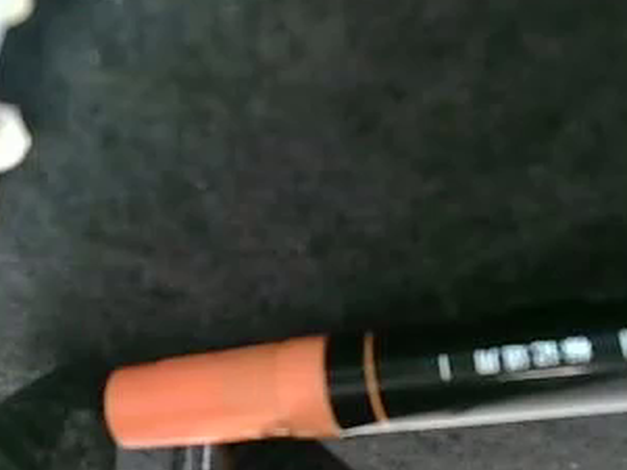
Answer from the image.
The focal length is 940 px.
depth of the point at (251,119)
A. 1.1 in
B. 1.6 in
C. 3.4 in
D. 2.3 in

C. 3.4 in

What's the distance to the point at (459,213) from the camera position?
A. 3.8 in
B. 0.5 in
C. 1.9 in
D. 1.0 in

A. 3.8 in

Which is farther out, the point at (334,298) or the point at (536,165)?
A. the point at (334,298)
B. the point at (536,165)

A. the point at (334,298)

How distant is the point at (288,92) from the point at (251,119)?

0.2 in

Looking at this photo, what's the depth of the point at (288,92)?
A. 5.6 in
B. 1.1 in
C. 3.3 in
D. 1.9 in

C. 3.3 in

